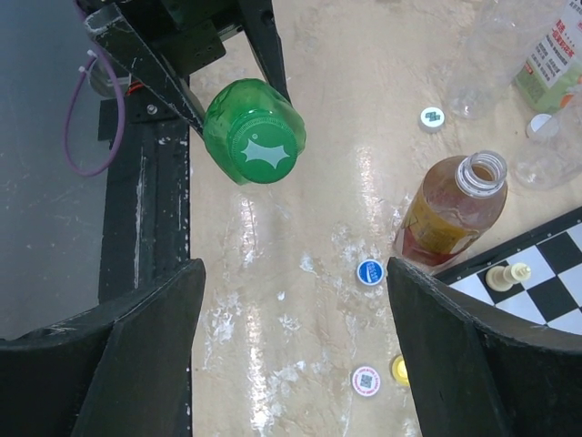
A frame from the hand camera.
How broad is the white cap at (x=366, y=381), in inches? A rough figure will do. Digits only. 1
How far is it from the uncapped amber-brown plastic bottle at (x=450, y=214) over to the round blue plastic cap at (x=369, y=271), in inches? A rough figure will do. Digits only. 6
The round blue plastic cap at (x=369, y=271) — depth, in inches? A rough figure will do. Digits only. 15
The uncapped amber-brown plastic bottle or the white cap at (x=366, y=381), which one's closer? uncapped amber-brown plastic bottle
